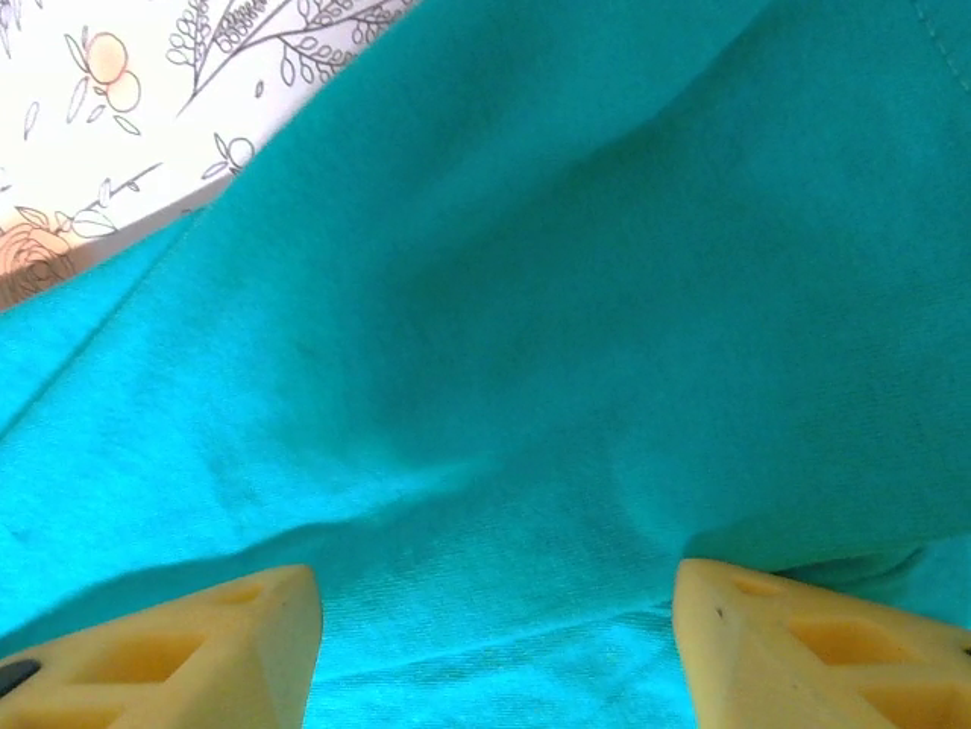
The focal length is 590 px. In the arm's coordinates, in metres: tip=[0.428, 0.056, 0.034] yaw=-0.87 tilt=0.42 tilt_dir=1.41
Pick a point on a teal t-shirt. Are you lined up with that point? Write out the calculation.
Teal t-shirt: at (584, 299)
Going straight down, the gripper lands at: (511, 566)
Gap right in the image ≈ 0.012 m
Gap up in the image ≈ 0.046 m
Image right, in the arm's axes = (cos(yaw), sin(yaw)) = (cos(-0.87), sin(-0.87)) = (0.645, -0.764)
Image up, in the arm's axes = (-sin(yaw), cos(yaw)) = (0.764, 0.645)
Move = gap right · image right + gap up · image up = 0.012 · (0.645, -0.764) + 0.046 · (0.764, 0.645) = (0.043, 0.021) m
New position = tip + move = (0.428, 0.056) + (0.043, 0.021) = (0.471, 0.077) m
Length of the move = √(0.043² + 0.021²) = 0.048 m
Lined up (within 0.02 m)? 0.048 ≥ 0.02, so no
